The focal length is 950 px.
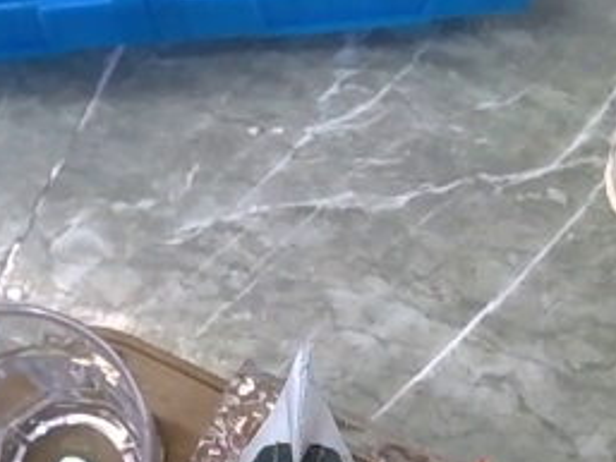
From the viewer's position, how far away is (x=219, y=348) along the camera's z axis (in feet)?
1.26

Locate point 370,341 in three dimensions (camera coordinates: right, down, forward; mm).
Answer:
(26, 46, 384)

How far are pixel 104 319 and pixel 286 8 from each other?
0.14 metres

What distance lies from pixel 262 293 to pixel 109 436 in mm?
89

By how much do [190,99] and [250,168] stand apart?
41mm

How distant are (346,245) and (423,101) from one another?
73mm

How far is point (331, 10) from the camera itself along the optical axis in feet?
1.28

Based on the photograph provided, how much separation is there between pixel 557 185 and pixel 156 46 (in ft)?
0.60

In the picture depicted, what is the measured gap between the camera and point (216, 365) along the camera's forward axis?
1.251 ft

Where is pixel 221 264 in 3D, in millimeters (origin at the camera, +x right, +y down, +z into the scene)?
(-36, 15, 395)

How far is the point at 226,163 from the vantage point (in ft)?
1.34

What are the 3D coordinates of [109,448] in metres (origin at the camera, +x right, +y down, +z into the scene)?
(-0.073, 0.080, 0.339)

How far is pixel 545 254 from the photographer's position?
394mm

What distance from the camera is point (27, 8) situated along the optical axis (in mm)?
374

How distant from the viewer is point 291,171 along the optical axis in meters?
0.41

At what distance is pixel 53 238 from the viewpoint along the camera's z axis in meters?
0.40

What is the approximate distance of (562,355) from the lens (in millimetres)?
380

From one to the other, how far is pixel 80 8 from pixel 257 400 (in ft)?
0.60
